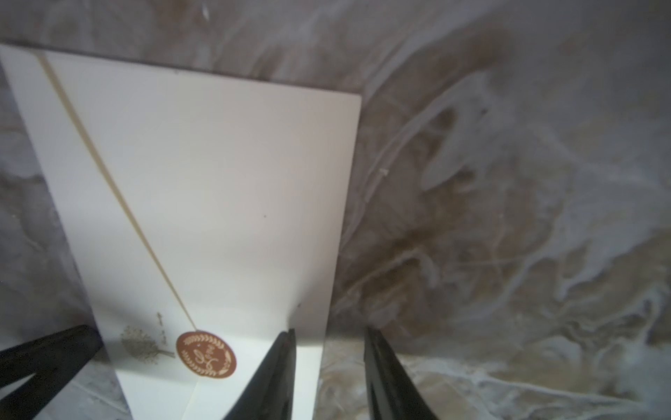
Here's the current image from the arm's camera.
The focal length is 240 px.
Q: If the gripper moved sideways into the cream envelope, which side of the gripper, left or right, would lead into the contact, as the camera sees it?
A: Left.
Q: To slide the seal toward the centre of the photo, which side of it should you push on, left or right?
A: Left.
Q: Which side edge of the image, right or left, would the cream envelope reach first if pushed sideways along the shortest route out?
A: Left.
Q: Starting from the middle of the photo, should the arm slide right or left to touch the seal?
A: Left.
